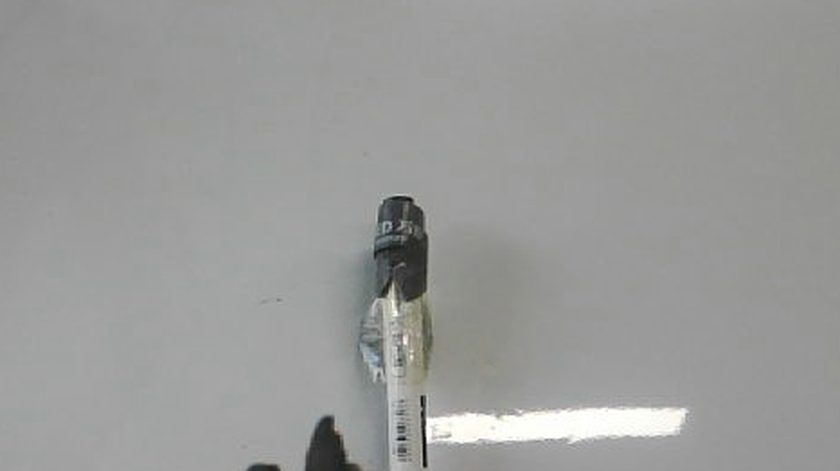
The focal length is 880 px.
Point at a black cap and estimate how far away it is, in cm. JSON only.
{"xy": [402, 254], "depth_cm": 34.1}
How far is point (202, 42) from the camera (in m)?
0.395
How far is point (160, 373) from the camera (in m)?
0.368
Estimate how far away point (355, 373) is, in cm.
36.5
